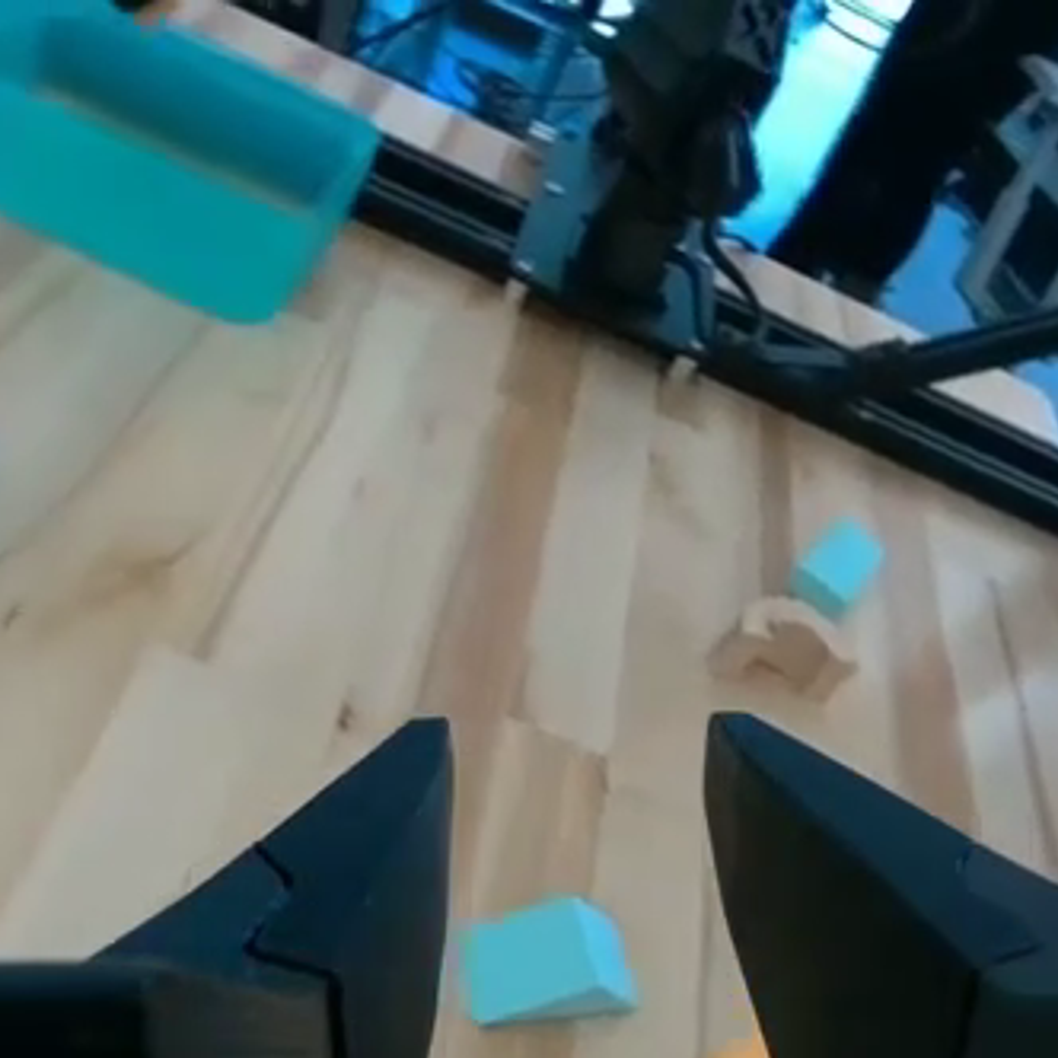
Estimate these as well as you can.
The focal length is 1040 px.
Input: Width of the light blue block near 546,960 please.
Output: 0.034m.
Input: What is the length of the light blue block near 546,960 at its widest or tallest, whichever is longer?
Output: 0.051m.
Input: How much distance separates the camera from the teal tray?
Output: 0.544m.
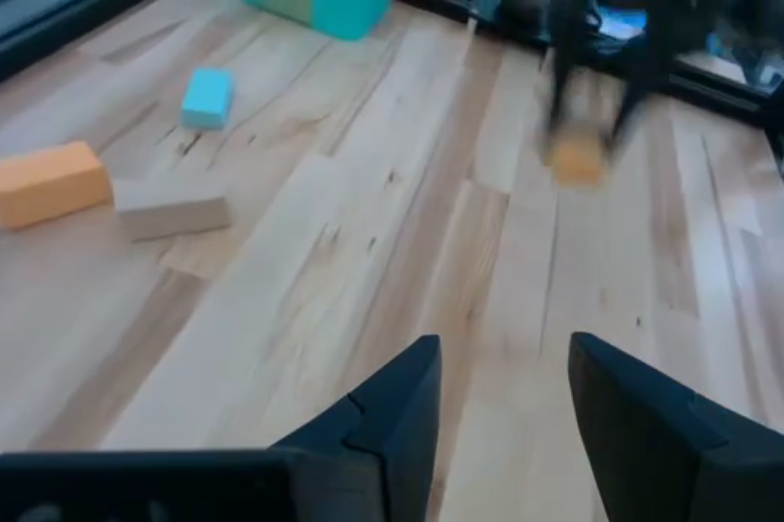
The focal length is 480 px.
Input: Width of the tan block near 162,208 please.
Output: 0.034m.
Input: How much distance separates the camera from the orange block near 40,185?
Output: 0.291m.
